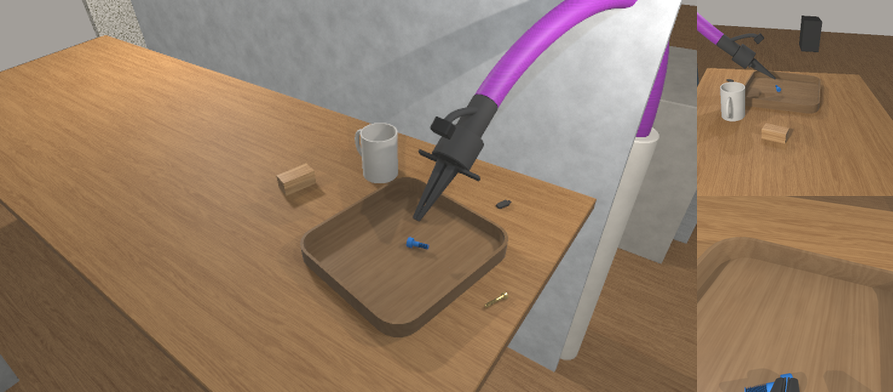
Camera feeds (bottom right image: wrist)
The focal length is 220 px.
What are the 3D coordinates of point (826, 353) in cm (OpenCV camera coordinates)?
(3.2, 6.1, 22.8)

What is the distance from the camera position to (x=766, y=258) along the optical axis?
31.6 centimetres

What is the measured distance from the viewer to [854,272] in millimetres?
294

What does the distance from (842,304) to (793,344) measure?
8.5 centimetres

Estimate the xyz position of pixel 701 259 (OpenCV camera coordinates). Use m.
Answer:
(-0.109, -0.040, 0.262)

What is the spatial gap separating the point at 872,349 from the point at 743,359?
13.5 centimetres

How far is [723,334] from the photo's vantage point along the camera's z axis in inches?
9.17

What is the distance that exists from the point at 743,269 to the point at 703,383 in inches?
5.99

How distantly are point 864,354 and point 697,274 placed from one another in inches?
8.13

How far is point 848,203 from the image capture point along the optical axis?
2.483 metres

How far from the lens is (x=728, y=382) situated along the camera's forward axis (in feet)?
0.658

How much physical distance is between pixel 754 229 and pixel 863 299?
0.219m

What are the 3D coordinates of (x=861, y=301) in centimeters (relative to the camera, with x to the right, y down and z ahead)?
(8.6, 1.0, 28.3)

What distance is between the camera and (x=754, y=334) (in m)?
0.235

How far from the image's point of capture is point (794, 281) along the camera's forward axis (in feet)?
0.973

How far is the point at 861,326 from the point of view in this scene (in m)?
0.256

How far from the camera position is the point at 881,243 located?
15.42 inches
